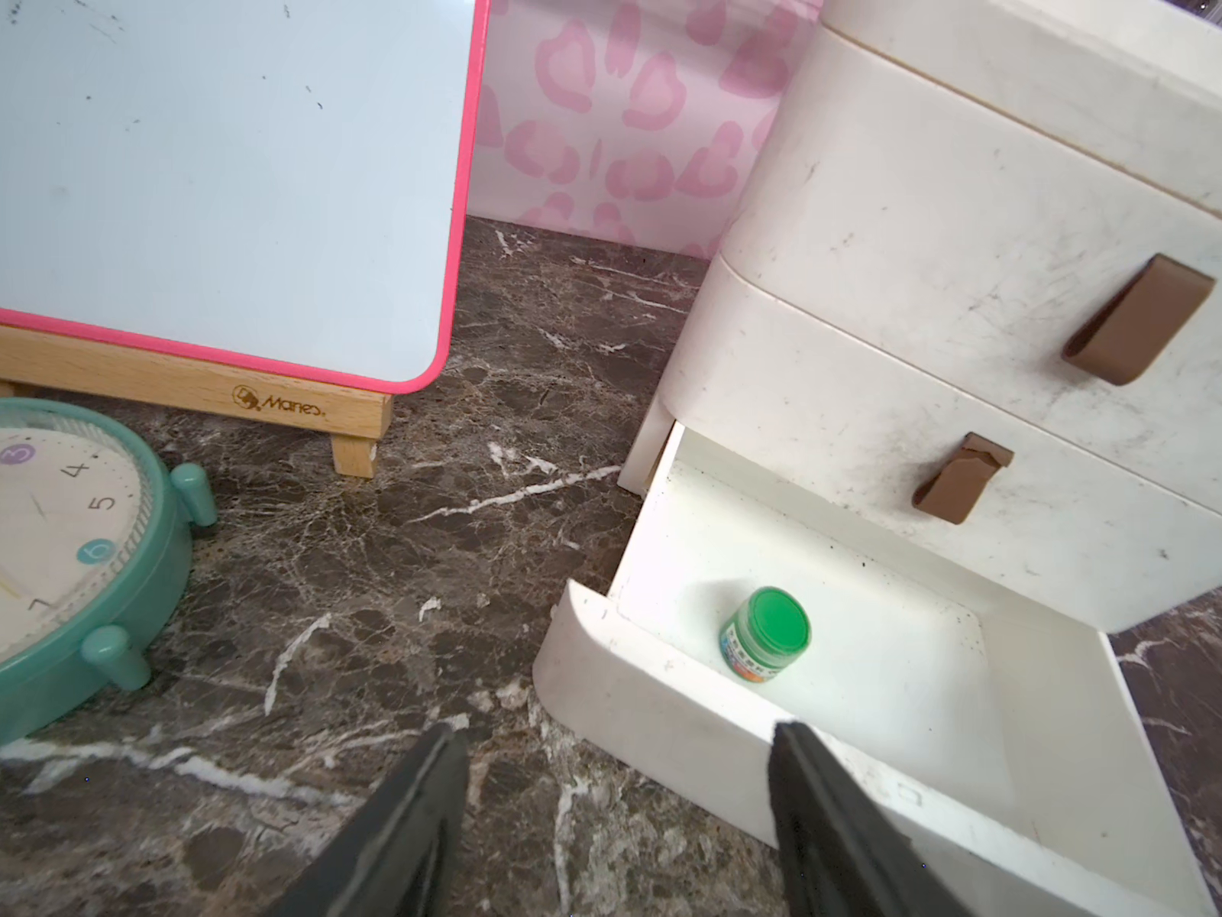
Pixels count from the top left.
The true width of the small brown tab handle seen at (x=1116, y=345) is 2.2 cm.
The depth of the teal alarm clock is 19.0 cm.
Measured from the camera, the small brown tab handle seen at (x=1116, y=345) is 17.3 cm away.
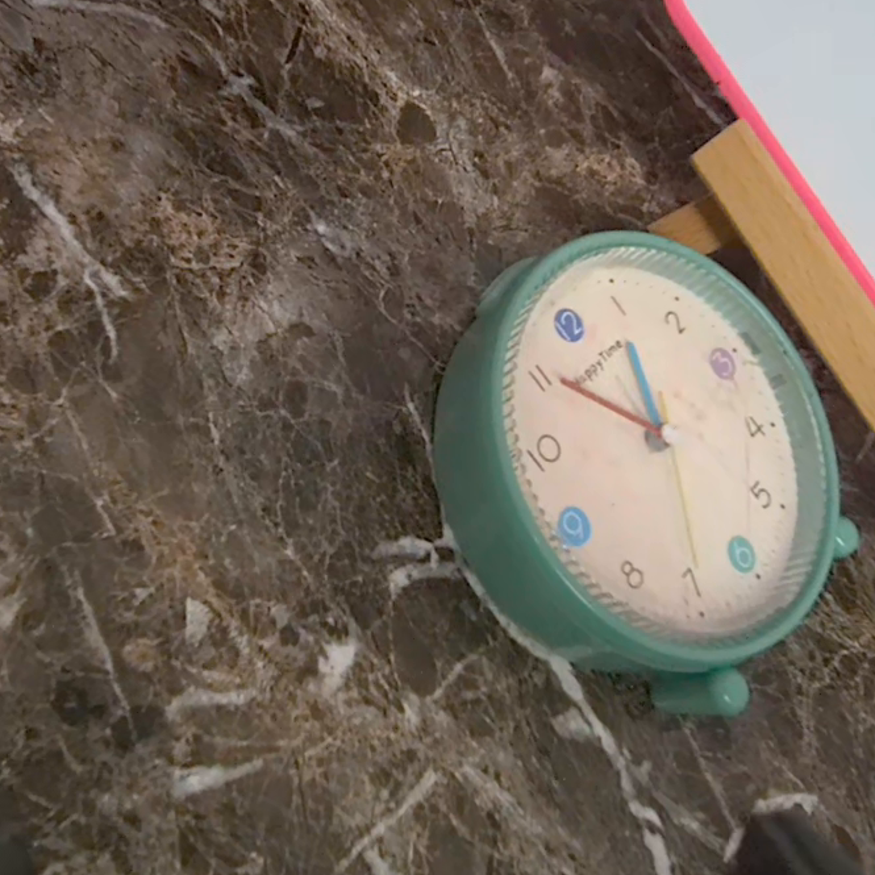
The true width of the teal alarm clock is 12.4 cm.
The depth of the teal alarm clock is 25.6 cm.
